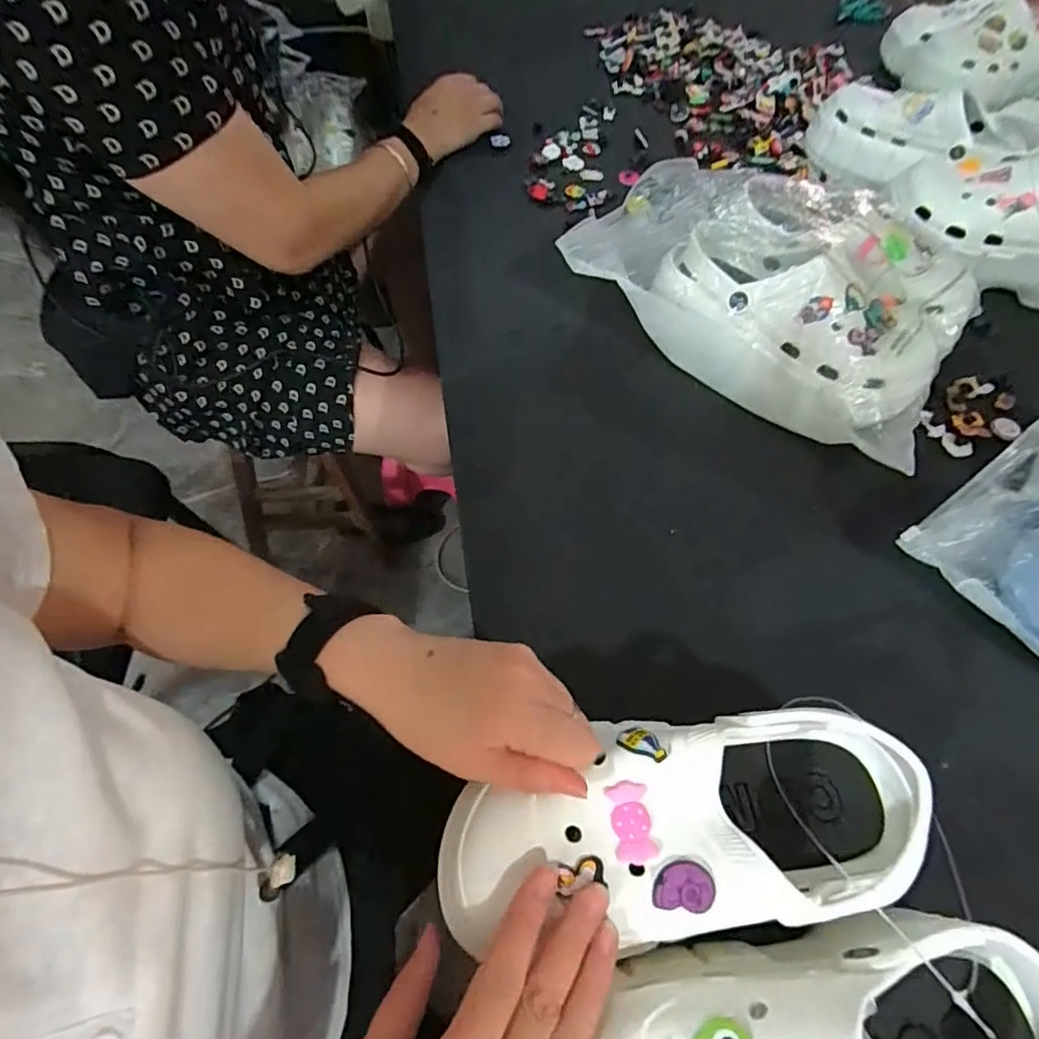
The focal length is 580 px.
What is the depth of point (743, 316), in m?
0.48
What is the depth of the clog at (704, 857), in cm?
27.8
